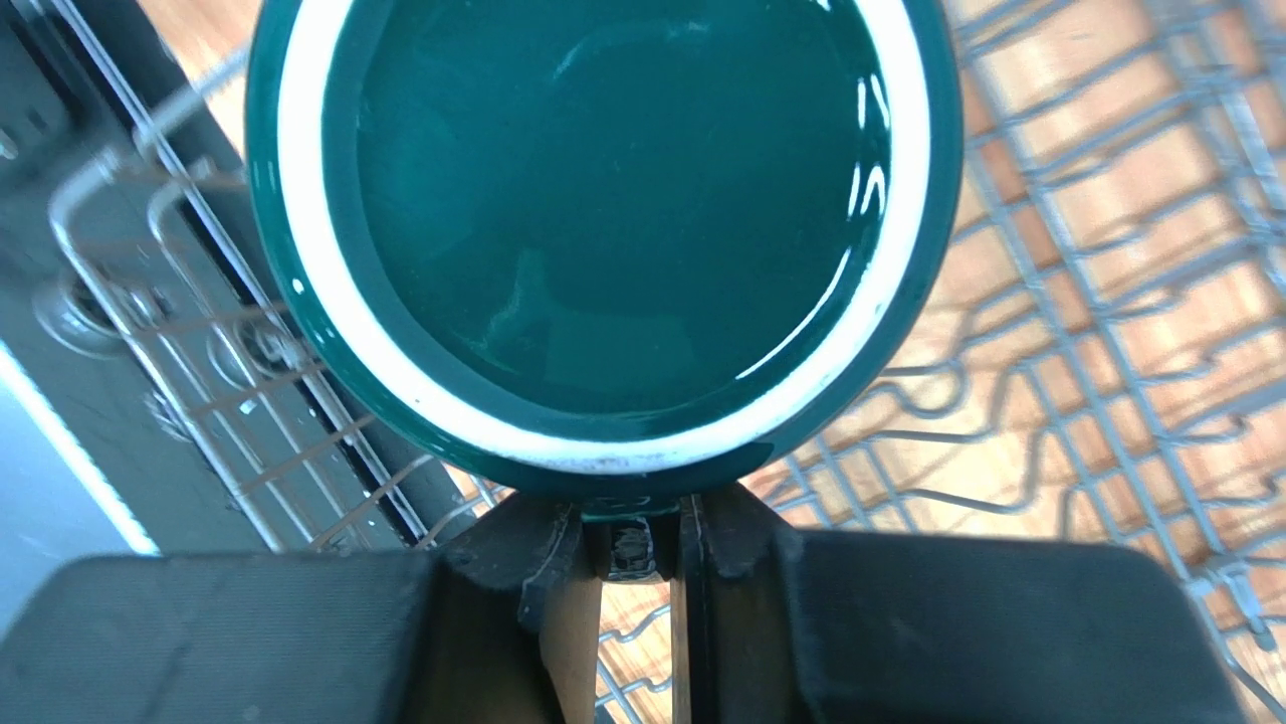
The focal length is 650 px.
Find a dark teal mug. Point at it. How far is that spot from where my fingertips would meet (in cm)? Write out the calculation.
Where the fingertips would meet: pixel (632, 434), depth ≈ 14.9 cm
Dark teal mug: pixel (605, 199), depth ≈ 8.9 cm
Ahead = object depth - fingertip depth = 8.9 - 14.9 = -6.0 cm
Right of the fingertips ≈ -0.3 cm
Down from the fingertips ≈ -3.9 cm
Distance = √(ahead² + right² + down²) = √((-6.0)² + (-0.3)² + (-3.9)²) = 7.2 cm
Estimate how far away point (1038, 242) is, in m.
0.252
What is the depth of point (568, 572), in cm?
6.9
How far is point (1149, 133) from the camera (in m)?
0.240
